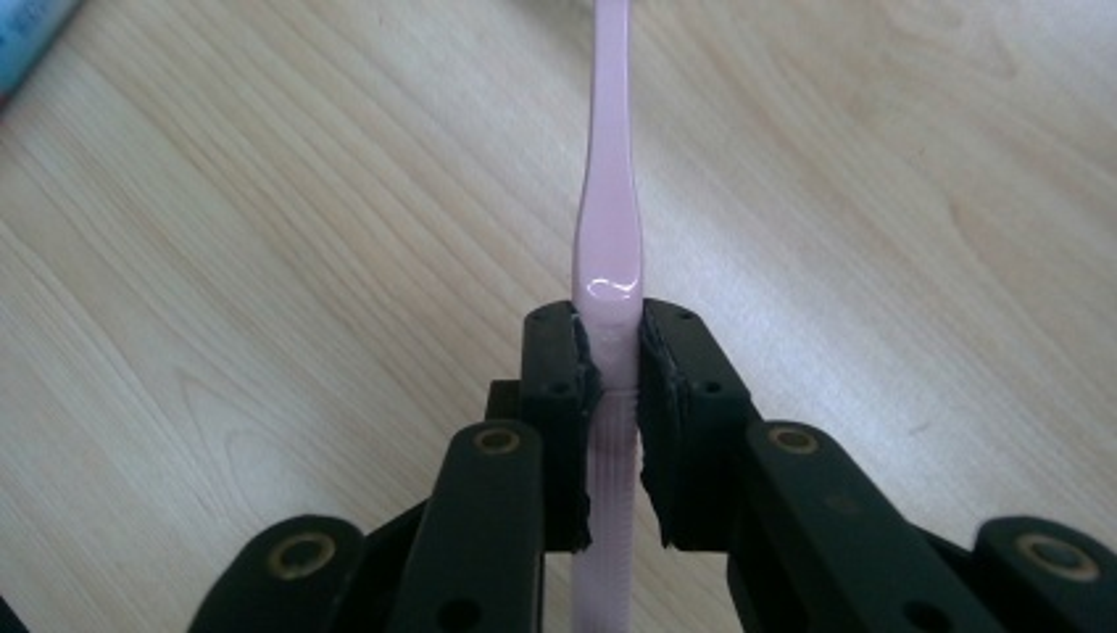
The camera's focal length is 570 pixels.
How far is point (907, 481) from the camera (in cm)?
18.7
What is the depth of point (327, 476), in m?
0.202
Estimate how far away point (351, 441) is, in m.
0.202
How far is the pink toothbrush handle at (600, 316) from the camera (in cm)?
10.0
